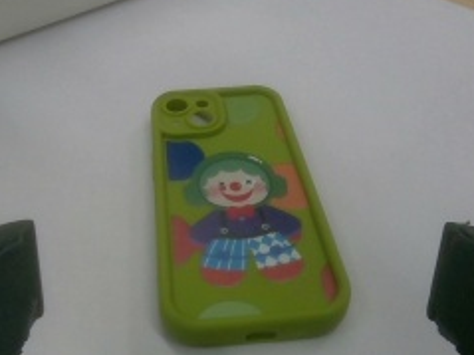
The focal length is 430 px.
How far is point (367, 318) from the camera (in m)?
0.172
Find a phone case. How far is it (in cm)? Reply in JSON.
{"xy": [254, 282], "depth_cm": 16.9}
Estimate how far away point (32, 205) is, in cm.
21.4
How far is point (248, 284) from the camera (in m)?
0.169
